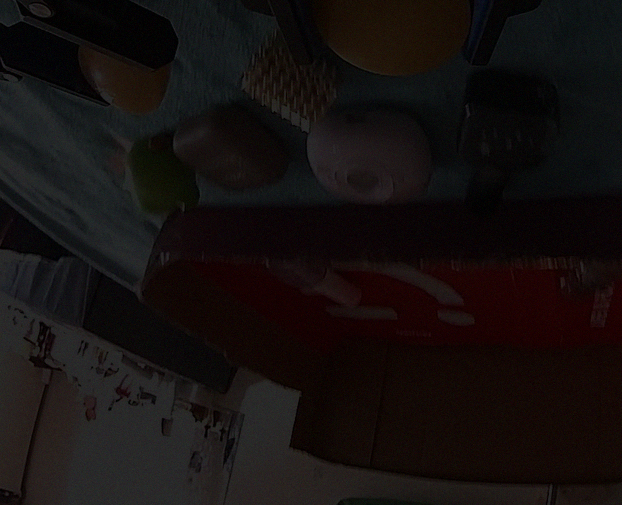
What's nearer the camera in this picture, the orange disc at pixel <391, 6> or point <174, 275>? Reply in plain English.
In the comparison between the orange disc at pixel <391, 6> and point <174, 275>, the closer to the camera is the orange disc at pixel <391, 6>.
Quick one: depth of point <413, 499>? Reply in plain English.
The camera is separated from point <413, 499> by 122.0 centimetres.
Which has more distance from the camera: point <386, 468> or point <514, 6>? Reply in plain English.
Of point <514, 6> and point <386, 468>, the one sitting further away is point <386, 468>.
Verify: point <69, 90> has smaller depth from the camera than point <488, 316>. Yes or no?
yes
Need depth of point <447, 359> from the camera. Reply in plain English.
Point <447, 359> sits 44.1 centimetres from the camera.
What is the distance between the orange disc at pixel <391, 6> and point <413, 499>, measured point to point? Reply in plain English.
Taking depth into account, the orange disc at pixel <391, 6> and point <413, 499> are 139.7 centimetres apart.
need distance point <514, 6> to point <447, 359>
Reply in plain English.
The actual distance between point <514, 6> and point <447, 359> is close to 40.3 centimetres.
